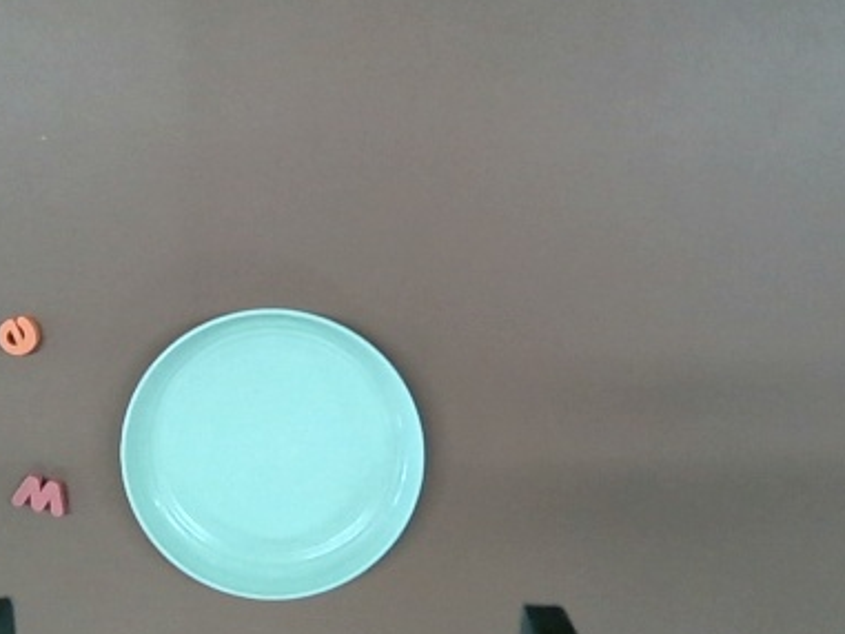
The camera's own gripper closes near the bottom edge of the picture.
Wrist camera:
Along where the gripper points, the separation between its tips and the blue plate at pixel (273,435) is 41 cm.
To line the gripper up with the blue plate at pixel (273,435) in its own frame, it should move 2 cm to the left and 7 cm down.
